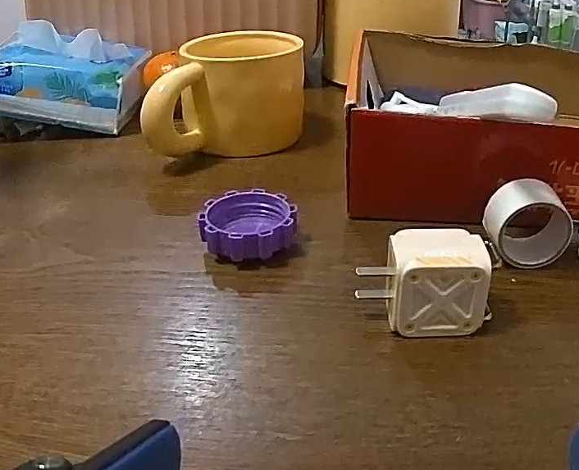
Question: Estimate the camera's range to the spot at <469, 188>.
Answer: 0.347 meters

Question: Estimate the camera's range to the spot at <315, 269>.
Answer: 0.326 meters

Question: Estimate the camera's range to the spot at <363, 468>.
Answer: 0.212 meters

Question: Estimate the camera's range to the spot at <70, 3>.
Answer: 0.560 meters

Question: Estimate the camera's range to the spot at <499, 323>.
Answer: 0.281 meters

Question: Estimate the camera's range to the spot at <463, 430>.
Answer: 0.225 meters

